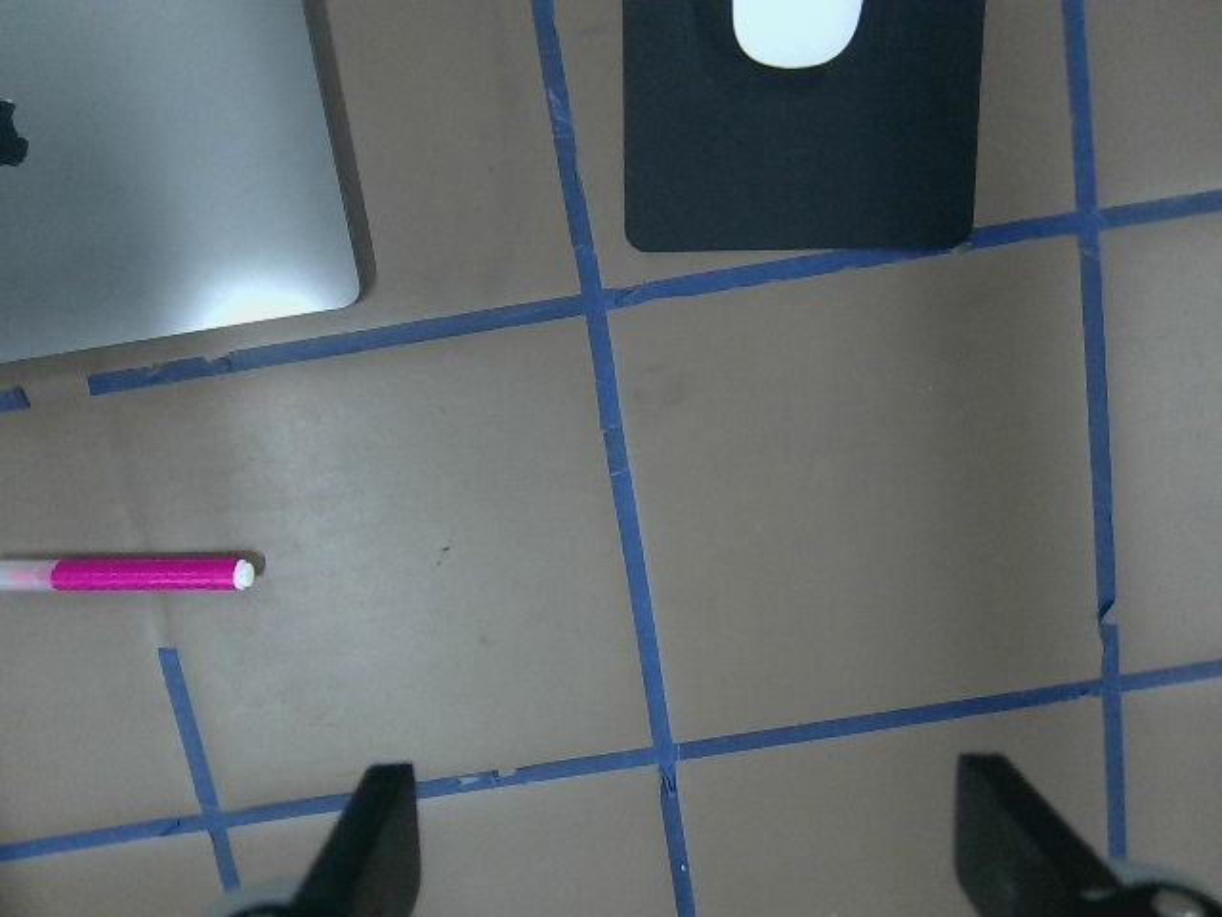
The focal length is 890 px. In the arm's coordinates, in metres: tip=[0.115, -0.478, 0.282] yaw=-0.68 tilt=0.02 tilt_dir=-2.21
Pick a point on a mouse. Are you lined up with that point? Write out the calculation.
Mouse: at (783, 33)
Where the gripper would land: (639, 501)
Gap right in the image: about 0.067 m
Gap up in the image: about 0.213 m
Image right, in the arm's axes = (cos(yaw), sin(yaw)) = (cos(-0.68), sin(-0.68)) = (0.778, -0.629)
Image up, in the arm's axes = (-sin(yaw), cos(yaw)) = (0.629, 0.778)
Move = gap right * image right + gap up * image up = 0.067 * (0.778, -0.629) + 0.213 * (0.629, 0.778) = (0.186, 0.124) m
Target = tip + move = (0.115, -0.478) + (0.186, 0.124) = (0.301, -0.354) m
Length of the move = sqrt(0.186^2 + 0.124^2) = 0.224 m
Lined up (within 0.02 m)? 0.224 >= 0.02, so no
